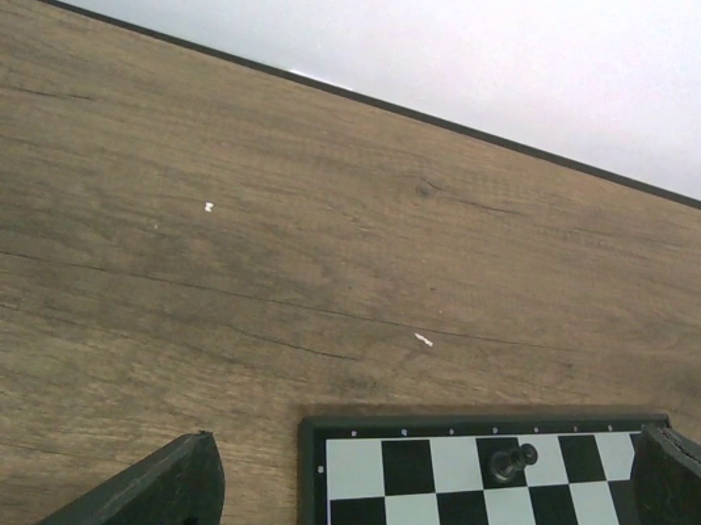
What's the along-axis gap between the gripper tips and the small black pawn?
0.176 m

For alignment with the board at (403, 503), how should the TCP move across and up or down in its own frame?
Left: 0.013 m, down: 0.170 m

Compute the distance along the gripper's forward axis from the finger tips to the board.
0.139 m

is the small black pawn left of the jaws
Nope

